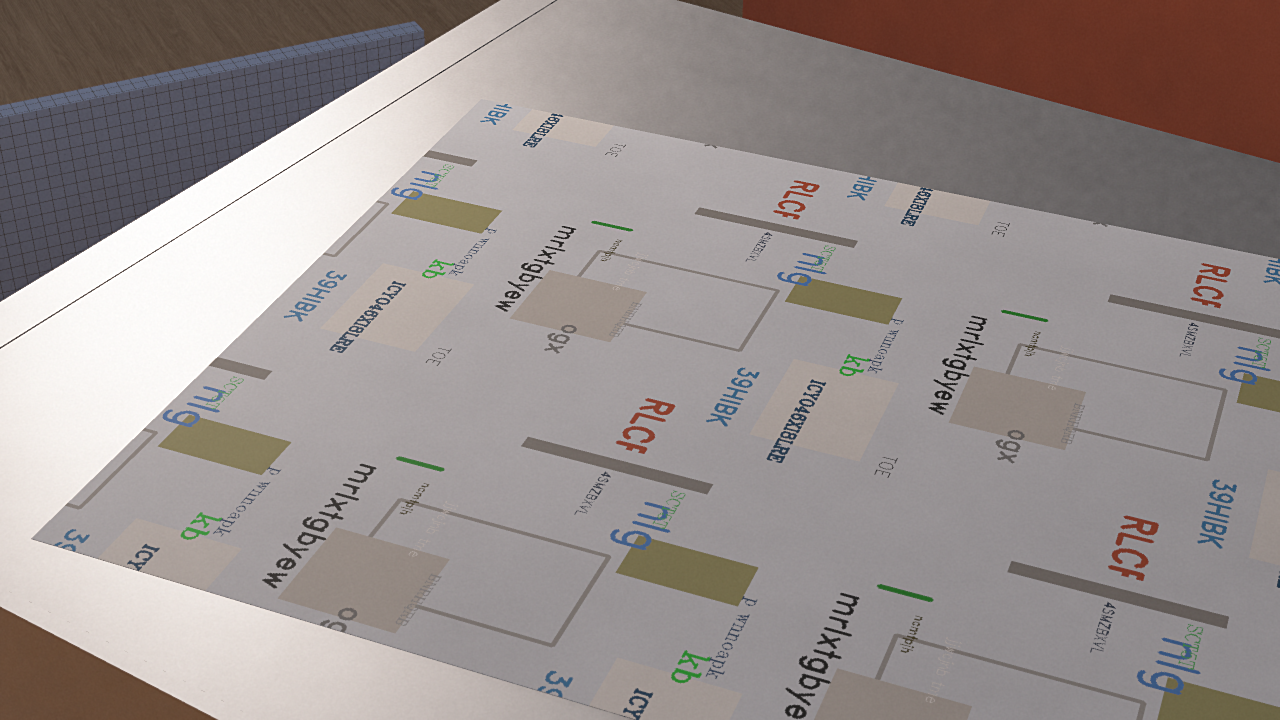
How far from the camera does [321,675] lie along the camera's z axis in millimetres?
361

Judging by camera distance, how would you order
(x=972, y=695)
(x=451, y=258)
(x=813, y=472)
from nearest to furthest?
(x=972, y=695), (x=813, y=472), (x=451, y=258)

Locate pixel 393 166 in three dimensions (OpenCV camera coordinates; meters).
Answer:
(-0.066, -0.052, 0.519)

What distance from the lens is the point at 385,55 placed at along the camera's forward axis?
1.552m

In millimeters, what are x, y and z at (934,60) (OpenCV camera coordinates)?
(187, -190, 1224)

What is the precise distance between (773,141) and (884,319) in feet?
0.299

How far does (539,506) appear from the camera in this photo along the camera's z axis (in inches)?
15.81

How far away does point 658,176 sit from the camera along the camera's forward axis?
516mm

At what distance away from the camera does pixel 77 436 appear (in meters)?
0.420

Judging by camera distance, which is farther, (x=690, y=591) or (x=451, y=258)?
(x=451, y=258)

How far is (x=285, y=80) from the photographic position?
59.91 inches

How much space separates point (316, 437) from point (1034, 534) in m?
0.155

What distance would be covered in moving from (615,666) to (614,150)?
201 millimetres

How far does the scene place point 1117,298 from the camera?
1.540 ft

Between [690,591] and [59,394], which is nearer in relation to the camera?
[690,591]

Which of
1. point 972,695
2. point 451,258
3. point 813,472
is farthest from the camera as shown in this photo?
point 451,258

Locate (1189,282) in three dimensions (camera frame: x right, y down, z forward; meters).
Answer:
(0.136, -0.019, 0.476)

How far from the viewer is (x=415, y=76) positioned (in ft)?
1.845

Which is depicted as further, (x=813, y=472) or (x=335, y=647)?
(x=813, y=472)

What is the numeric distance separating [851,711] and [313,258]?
19.6 cm

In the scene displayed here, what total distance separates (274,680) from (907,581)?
125 mm

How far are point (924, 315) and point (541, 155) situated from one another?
122 mm

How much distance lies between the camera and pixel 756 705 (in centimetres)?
35.5
